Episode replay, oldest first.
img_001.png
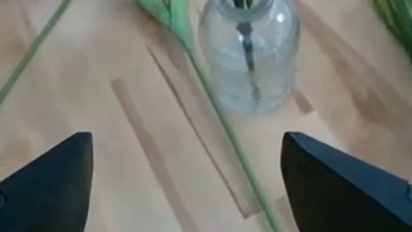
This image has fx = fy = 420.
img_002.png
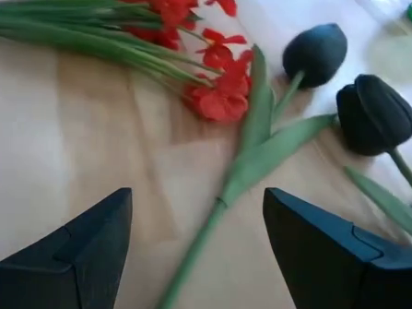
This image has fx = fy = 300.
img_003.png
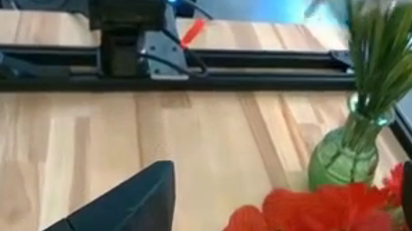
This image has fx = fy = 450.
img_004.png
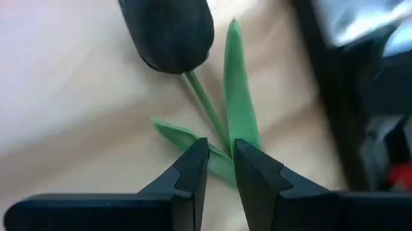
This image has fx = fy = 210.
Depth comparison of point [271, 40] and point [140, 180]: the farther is point [271, 40].
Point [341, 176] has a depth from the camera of 144 millimetres.
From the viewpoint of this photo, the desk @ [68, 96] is 83 millimetres away.
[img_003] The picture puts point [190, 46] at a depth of 694 millimetres.
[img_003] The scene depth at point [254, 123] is 592 millimetres.
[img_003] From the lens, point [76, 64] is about 627 millimetres away.
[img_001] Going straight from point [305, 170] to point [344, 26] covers 277 millimetres.
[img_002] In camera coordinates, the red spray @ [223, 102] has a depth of 169 millimetres.
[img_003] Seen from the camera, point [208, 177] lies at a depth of 514 millimetres.
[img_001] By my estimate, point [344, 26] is 348 millimetres from the camera.
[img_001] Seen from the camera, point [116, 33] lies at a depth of 378 millimetres.
